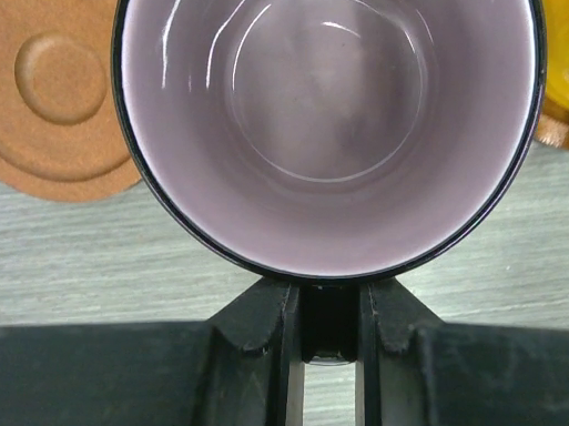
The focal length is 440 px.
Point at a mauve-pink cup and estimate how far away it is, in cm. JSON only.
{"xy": [327, 97], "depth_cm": 12.5}
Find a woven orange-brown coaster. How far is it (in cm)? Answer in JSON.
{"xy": [51, 141], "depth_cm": 19.2}
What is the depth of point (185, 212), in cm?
9.1
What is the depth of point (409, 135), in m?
0.125
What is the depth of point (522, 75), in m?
0.089
